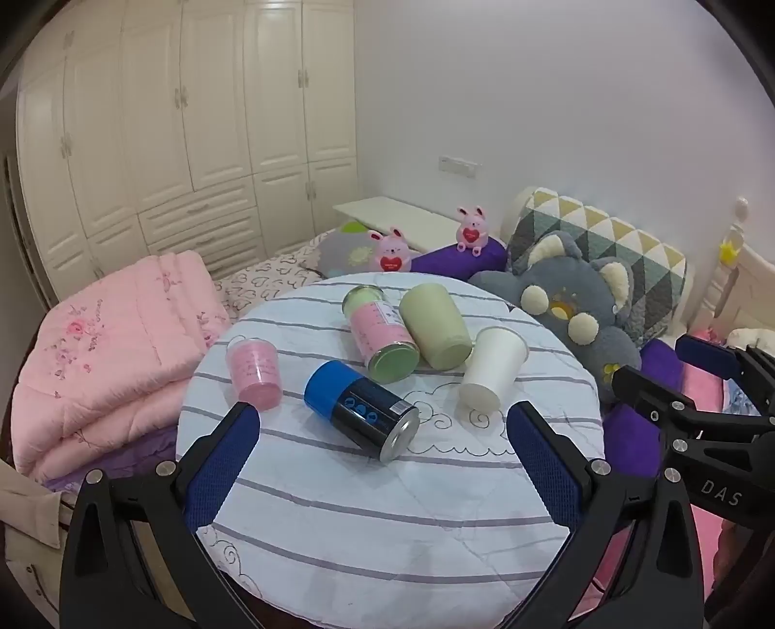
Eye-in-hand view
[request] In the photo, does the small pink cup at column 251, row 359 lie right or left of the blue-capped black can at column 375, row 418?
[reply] Left
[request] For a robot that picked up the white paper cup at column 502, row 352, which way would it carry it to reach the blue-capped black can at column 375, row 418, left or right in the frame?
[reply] Left
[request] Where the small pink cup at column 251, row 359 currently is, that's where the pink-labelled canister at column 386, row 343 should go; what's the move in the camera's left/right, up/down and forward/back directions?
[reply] 15.5 cm to the left; 1.9 cm down; 1.3 cm back
